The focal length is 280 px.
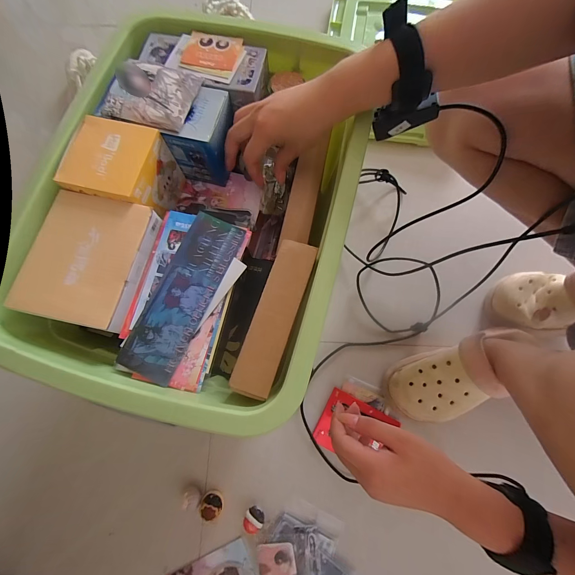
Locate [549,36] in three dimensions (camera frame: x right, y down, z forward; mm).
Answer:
(217, -208, 239)

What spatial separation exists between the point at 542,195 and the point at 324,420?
449 mm

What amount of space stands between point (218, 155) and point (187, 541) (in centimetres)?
60.2

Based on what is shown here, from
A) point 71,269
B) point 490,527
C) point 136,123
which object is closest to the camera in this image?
point 490,527

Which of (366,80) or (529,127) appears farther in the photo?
(529,127)

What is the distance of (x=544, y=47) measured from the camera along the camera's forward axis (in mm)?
247

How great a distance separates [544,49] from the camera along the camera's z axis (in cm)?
24.8

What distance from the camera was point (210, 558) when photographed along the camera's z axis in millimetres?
433

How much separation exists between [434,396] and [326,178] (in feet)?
1.240

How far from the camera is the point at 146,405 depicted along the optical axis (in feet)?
0.790

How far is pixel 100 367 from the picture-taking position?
278 millimetres

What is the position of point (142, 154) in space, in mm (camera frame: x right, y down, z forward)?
(-161, -147, 312)

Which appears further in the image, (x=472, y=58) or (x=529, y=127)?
(x=529, y=127)

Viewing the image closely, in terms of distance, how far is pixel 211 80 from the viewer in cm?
34.1

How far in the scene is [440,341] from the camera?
510 mm

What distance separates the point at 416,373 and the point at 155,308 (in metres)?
0.392

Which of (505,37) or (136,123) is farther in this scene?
(136,123)

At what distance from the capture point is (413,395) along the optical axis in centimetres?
43.7

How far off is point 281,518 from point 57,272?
47.7cm

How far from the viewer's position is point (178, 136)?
0.322 metres

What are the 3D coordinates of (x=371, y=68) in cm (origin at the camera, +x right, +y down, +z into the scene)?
(7.8, -20.4, 26.7)

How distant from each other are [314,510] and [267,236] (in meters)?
0.452

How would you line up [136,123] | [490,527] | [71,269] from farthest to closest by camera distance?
[136,123]
[71,269]
[490,527]
